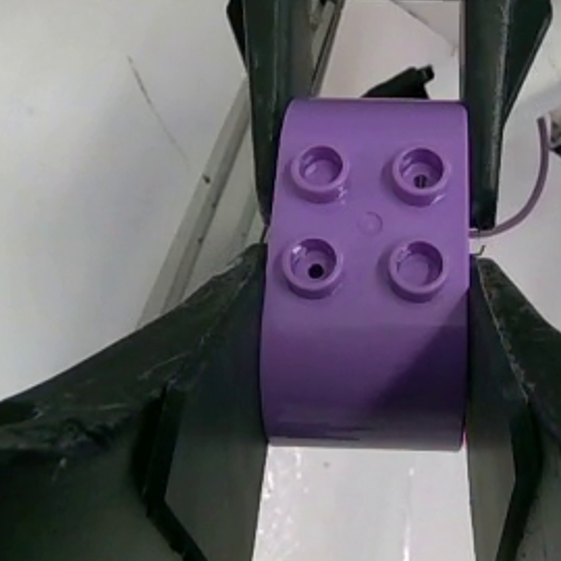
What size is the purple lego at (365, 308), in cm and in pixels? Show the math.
Real size ≈ 5.7 cm
Edge pixels: (360, 444), (373, 99)
Size in pixels = √((373 - 360)² + (444 - 99)²) = 345 px
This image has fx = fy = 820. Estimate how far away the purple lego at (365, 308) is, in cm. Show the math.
Depth = focal length · real size / size in pixels = 820 · 5.7 / 345 = 13.5 cm
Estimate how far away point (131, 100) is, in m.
0.583
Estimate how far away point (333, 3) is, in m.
0.818
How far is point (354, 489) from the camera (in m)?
0.532
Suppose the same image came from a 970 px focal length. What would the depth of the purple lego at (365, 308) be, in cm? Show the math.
Depth = focal length · real size / size in pixels = 970 · 5.7 / 345 = 16.0 cm
